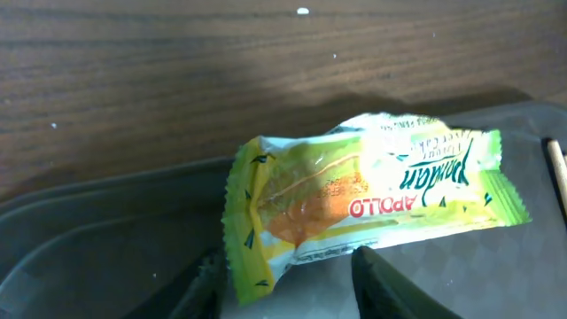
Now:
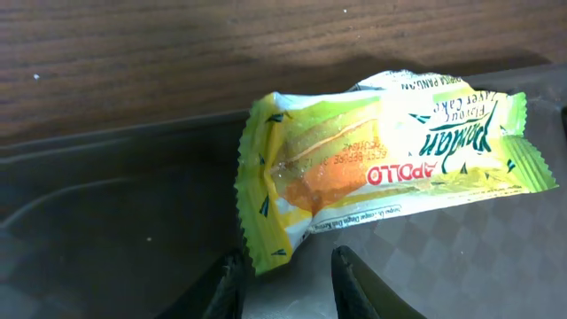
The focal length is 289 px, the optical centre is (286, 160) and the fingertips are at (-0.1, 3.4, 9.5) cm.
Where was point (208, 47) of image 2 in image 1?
[209, 93]
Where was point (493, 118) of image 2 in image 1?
[470, 154]
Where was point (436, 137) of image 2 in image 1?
[414, 173]
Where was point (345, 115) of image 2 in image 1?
[326, 154]
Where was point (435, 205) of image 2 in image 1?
[412, 238]
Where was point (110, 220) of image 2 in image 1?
[114, 257]
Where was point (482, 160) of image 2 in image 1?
[460, 194]
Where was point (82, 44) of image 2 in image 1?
[95, 95]
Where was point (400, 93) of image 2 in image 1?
[379, 133]
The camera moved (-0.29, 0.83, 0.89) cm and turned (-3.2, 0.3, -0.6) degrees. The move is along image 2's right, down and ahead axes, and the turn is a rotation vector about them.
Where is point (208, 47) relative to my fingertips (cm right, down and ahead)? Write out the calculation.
Same point in image 1: (209, 93)
Lens distortion: small
With the camera's turn undone = (209, 93) rotated by (3.2, -0.3, 0.6) degrees = (207, 75)
Shift in y = 75 - 47 = 28 px
Pixels from centre = 75 - 160 = -85 px
Depth = (focal length * move down - pixels from centre * move ahead) / shift = (289 * 0.83 - (-85) * 0.89) / 28 = (239.87 - (-75.65)) / 28 = 315.52 / 28 = 11.3 cm
Right of the camera = (x - centre x) * depth / focal length = (208 - 286) * 11.3 / 289 = -3.0 cm
Down from the camera = (y - centre y) * depth / focal length = (47 - 160) * 11.3 / 289 = -4.4 cm
From the fingertips = (right, down, depth) - fingertips = (-3.0, -4.4, 11.3) - (-0.1, 3.4, 9.5) = (-2.9, -7.8, 1.8) cm
Would closing now pinch that exact spot? no
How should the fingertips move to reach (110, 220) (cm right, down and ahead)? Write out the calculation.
Same point in image 1: (114, 257)
Lens distortion: small
With the camera's turn undone = (114, 257) rotated by (3.2, -0.3, 0.6) degrees = (114, 238)
Shift in y = 238 - 220 = 18 px
Pixels from centre = 238 - 160 = 78 px
Depth = (focal length * move down - pixels from centre * move ahead) / shift = (289 * 0.83 - 78 * 0.89) / 18 = (239.87 - 69.42) / 18 = 170.45 / 18 = 9.5 cm
Right of the camera = (x - centre x) * depth / focal length = (110 - 286) * 9.5 / 289 = -5.8 cm
Down from the camera = (y - centre y) * depth / focal length = (220 - 160) * 9.5 / 289 = 2.0 cm
From the fingertips = (right, down, depth) - fingertips = (-5.8, 2.0, 9.5) - (-0.1, 3.4, 9.5) = (-5.7, -1.4, 0.0) cm
Would closing now pinch that exact spot? no
